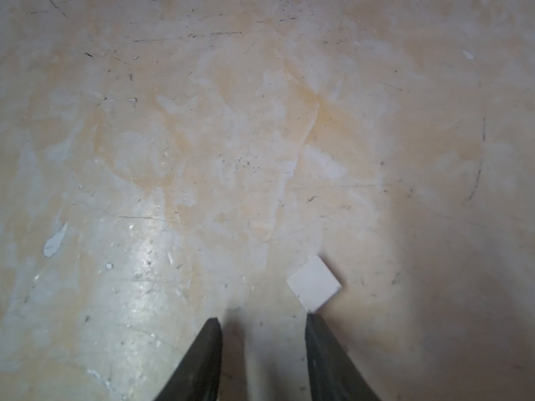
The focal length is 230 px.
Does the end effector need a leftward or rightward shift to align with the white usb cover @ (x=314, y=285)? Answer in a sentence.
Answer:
From the hand's current position, the white usb cover @ (x=314, y=285) is to the right.
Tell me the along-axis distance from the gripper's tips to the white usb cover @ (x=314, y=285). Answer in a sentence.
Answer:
The forward offset of the white usb cover @ (x=314, y=285) from the gripper's fingertips along the approach axis is 16 millimeters.
